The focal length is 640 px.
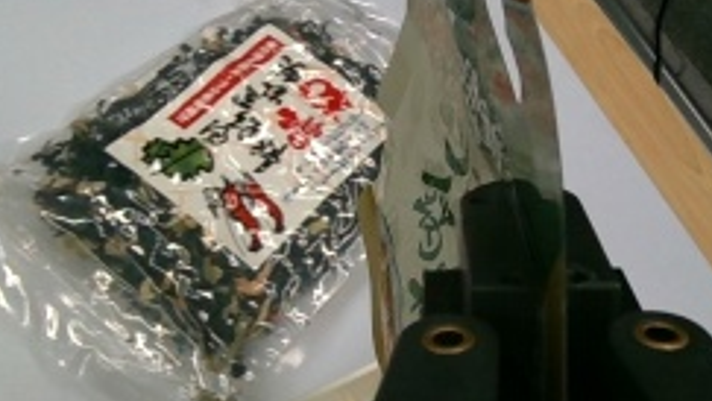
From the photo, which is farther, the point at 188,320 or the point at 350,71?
the point at 350,71

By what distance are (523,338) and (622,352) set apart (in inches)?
0.52

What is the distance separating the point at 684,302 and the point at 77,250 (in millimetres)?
336

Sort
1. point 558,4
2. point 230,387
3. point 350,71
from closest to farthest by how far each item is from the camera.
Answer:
point 230,387, point 350,71, point 558,4

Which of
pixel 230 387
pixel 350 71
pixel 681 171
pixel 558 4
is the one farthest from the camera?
pixel 558 4

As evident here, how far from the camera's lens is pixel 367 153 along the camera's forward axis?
363 millimetres

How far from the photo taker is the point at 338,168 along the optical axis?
0.354 metres

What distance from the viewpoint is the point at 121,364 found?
32.2 cm

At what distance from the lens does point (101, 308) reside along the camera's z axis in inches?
12.66

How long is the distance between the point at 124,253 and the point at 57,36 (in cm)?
15.7

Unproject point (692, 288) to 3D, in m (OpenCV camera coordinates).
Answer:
(0.210, 0.055, 0.371)

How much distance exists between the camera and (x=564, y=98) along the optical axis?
42.2 centimetres

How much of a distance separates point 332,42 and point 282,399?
0.208 meters

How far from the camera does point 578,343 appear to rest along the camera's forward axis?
0.073 meters

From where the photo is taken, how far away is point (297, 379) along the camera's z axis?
331 mm

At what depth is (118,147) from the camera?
13.61 inches

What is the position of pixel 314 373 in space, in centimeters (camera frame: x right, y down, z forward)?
(-1.9, 8.8, 33.2)

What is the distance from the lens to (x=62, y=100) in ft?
1.266

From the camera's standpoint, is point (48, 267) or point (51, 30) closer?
point (48, 267)

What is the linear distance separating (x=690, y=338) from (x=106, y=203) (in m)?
0.311

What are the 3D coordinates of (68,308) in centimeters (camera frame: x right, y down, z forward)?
(-13.3, 5.1, 32.8)

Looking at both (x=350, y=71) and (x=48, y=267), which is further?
(x=350, y=71)

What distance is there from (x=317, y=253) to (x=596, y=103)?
0.737 ft
